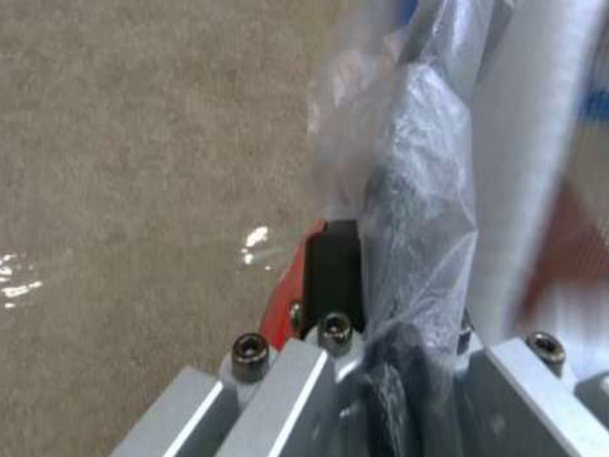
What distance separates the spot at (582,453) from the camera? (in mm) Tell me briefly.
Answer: From the lens, the spot at (582,453) is about 61 millimetres away.
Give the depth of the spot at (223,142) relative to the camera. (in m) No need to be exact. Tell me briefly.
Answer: From the lens, the spot at (223,142) is about 0.52 metres away.
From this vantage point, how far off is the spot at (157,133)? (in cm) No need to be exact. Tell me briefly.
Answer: From the lens, the spot at (157,133) is about 51 centimetres away.
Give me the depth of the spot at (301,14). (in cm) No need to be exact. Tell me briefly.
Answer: From the lens, the spot at (301,14) is about 64 centimetres away.
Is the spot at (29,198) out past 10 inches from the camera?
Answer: Yep
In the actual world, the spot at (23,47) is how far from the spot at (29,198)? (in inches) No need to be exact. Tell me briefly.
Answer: The distance separating the spot at (23,47) and the spot at (29,198) is roughly 6 inches.
